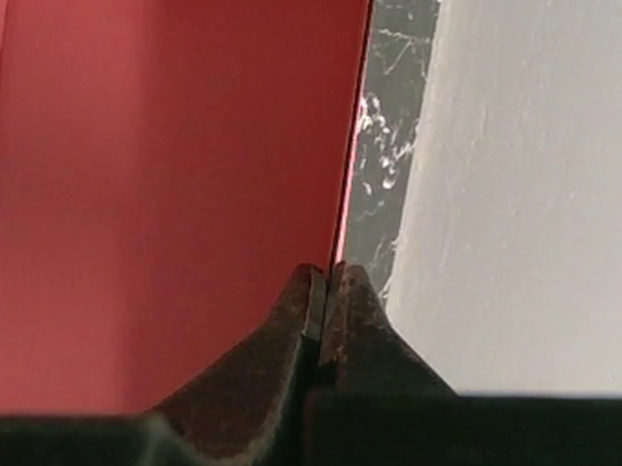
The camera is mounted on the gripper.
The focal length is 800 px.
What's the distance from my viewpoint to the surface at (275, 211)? I'd say 161 millimetres.
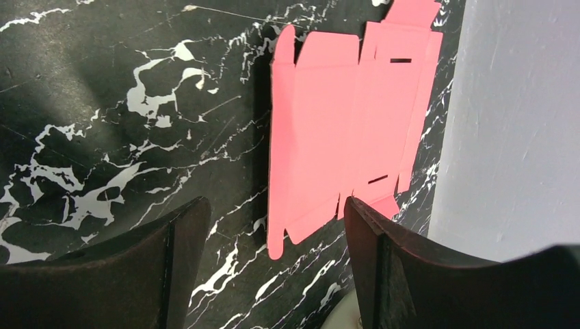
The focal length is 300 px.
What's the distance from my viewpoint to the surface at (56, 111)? I'd say 112 millimetres.
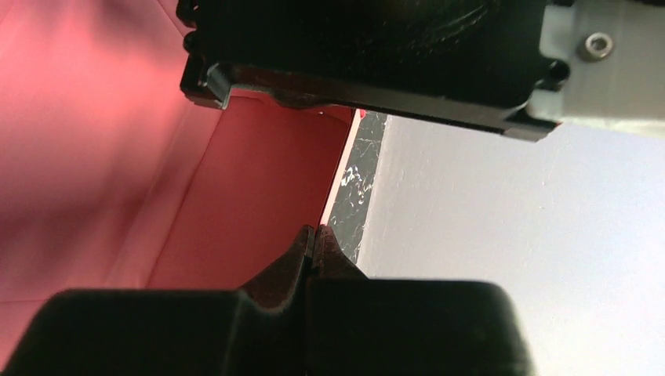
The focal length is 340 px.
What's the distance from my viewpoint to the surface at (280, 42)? I'd say 75 millimetres.
